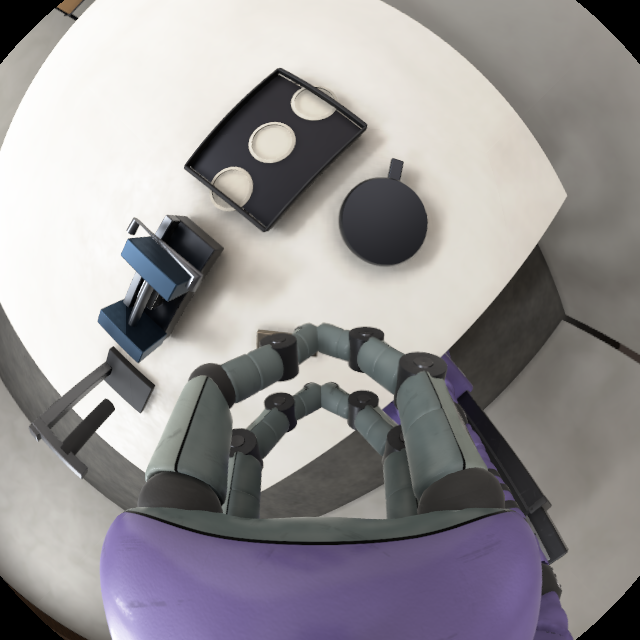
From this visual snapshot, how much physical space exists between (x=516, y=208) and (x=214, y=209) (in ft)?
1.538

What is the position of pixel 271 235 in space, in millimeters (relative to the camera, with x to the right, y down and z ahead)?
(-64, -112, 309)

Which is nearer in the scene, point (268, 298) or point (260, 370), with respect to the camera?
point (260, 370)

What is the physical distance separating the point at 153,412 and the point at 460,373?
2.487 feet

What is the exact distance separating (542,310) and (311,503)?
2.250 m

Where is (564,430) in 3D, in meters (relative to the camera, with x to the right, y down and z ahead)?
(1.313, 0.593, 0.757)

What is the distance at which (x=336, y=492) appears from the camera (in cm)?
160.8

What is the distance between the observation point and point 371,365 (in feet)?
0.306

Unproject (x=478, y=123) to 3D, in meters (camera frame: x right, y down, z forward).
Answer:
(0.248, -0.308, 0.242)

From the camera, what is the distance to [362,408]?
0.114 metres

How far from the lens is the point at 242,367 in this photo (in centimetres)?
8.5

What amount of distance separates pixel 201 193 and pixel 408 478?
373mm

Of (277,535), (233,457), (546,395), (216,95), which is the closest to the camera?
(277,535)

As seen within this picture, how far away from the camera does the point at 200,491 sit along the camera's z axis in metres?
0.037

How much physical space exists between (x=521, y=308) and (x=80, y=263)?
183.6cm

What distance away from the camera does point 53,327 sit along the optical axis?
352 millimetres

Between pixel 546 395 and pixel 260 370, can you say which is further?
pixel 546 395

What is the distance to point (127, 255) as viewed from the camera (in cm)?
21.6

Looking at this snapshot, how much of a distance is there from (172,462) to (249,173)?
0.316 metres

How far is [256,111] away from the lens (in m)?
0.234

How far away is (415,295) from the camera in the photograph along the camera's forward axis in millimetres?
337

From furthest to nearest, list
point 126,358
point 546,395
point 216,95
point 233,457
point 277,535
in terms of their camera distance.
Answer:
point 546,395, point 126,358, point 216,95, point 233,457, point 277,535

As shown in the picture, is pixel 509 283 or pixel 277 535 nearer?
pixel 277 535
